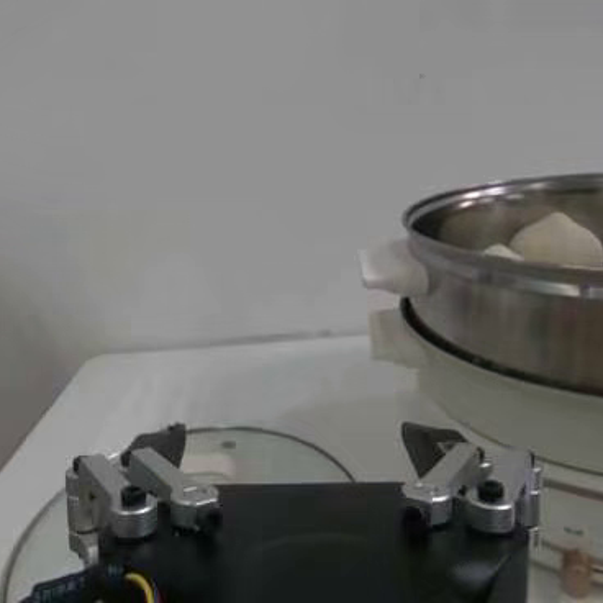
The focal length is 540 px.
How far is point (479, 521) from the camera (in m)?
0.152
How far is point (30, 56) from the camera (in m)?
0.659
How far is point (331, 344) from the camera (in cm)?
73.6
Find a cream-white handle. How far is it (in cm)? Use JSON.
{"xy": [390, 269], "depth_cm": 38.9}
